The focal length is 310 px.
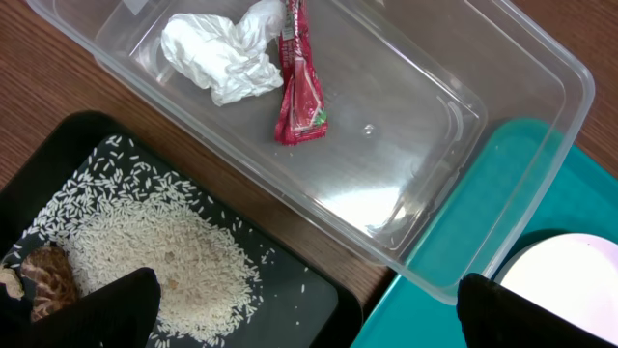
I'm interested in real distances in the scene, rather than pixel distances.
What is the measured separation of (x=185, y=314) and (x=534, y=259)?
329 mm

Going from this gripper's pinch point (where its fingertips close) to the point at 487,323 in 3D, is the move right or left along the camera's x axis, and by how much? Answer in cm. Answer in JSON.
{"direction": "right", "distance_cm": 4.7}

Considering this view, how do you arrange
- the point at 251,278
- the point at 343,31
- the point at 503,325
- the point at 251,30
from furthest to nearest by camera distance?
1. the point at 343,31
2. the point at 251,278
3. the point at 251,30
4. the point at 503,325

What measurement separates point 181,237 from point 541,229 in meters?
0.345

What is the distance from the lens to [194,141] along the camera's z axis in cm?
27.4

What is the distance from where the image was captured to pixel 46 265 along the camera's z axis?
231 millimetres

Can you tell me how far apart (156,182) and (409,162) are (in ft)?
0.744

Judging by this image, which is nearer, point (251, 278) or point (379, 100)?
point (251, 278)

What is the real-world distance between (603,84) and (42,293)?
55.5 cm

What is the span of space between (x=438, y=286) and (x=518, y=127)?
0.661 ft

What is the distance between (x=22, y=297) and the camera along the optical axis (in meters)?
0.245

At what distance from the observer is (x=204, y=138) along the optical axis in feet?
0.900

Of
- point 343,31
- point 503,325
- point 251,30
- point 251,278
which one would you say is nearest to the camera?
point 503,325

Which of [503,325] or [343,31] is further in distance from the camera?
[343,31]

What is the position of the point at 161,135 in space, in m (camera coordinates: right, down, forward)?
(-0.129, -0.034, 0.271)

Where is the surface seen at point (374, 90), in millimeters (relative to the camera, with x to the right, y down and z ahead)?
(60, -80, 296)

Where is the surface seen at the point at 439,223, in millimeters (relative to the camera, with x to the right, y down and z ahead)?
(121, 45, 294)

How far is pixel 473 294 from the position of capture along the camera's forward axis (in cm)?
8.8

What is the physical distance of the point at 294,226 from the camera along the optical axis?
281mm

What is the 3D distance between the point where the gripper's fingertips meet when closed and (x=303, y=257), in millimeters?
188

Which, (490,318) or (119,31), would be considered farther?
(119,31)

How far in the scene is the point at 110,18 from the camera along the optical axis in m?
0.263

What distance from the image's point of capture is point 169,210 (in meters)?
0.264

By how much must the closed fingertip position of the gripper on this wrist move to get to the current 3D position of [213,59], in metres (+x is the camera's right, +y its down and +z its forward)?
(-0.067, -0.115, 0.123)

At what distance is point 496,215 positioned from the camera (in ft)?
1.001

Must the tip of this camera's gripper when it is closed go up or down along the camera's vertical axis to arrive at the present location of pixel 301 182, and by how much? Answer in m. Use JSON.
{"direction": "up", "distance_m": 0.028}

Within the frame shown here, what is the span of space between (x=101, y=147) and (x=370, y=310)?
0.898 ft
